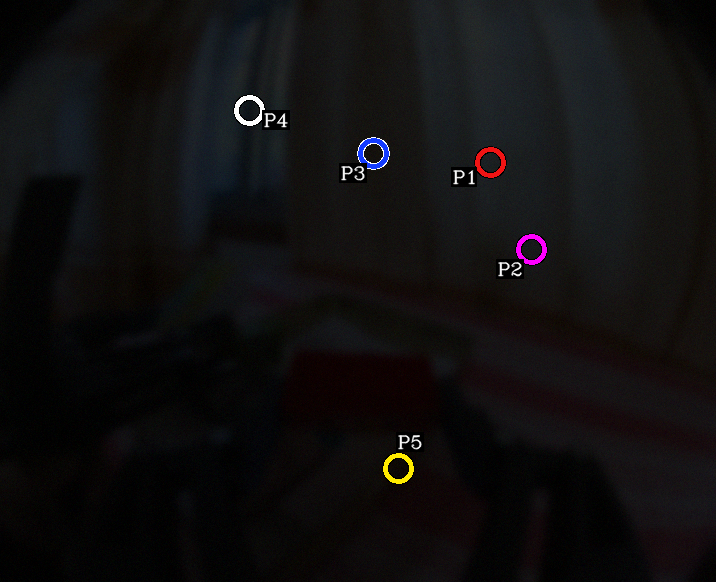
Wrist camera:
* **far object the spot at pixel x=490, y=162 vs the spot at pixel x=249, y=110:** the spot at pixel x=249, y=110
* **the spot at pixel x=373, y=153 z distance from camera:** 48 cm
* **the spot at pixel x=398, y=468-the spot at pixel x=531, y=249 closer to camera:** the spot at pixel x=398, y=468
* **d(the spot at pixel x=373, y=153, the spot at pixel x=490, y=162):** 21 cm
